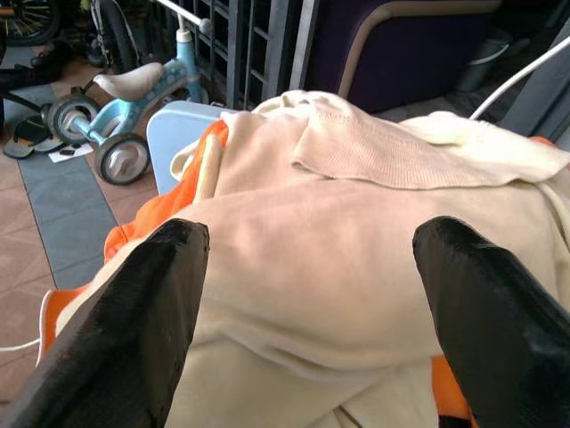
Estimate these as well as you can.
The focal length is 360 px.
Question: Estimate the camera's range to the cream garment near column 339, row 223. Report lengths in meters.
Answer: Approx. 0.147 meters

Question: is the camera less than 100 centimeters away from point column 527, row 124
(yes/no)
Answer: Yes

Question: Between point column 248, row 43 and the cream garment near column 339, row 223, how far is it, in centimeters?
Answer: Approx. 118.0 centimeters

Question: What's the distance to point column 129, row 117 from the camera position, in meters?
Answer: Approx. 1.180 meters

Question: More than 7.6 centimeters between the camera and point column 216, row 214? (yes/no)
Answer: Yes

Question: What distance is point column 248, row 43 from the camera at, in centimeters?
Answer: Approx. 118.4 centimeters

